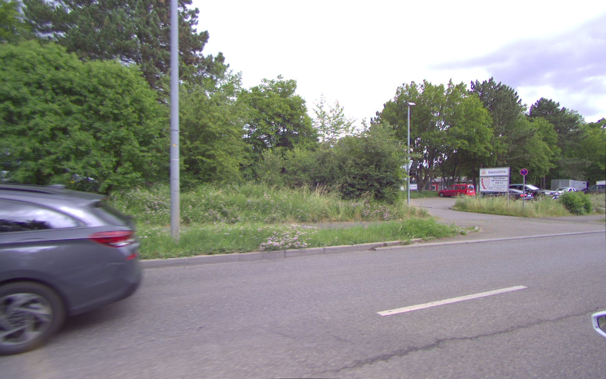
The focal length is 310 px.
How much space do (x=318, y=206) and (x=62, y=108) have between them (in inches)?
376

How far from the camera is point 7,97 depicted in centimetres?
926

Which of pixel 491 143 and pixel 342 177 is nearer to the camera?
pixel 342 177

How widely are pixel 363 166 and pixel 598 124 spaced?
72325mm

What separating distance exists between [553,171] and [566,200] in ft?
145

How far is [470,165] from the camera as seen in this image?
2047 inches

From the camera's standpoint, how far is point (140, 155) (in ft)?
37.3

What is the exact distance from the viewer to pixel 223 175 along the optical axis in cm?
1245

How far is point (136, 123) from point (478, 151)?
36735 mm

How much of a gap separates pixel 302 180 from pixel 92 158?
367 inches

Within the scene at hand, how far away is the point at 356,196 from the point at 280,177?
4189 mm

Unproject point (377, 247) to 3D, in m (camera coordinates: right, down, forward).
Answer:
(1.84, 1.36, 7.93)

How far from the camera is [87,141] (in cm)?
996

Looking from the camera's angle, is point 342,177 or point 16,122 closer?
point 16,122

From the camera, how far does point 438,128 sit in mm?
37394

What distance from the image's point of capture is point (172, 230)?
136 inches

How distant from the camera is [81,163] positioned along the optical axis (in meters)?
9.91

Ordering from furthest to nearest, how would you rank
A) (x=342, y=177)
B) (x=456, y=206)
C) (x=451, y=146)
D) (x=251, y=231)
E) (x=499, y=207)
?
(x=451, y=146)
(x=456, y=206)
(x=499, y=207)
(x=342, y=177)
(x=251, y=231)

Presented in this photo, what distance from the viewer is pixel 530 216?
18474 millimetres

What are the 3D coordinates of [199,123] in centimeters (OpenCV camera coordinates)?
(-450, -280, 1327)

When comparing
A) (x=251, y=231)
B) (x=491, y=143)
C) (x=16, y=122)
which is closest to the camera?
(x=251, y=231)

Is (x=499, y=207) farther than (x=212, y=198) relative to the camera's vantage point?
Yes

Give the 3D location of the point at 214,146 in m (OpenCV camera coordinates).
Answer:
(-3.80, -1.80, 12.95)
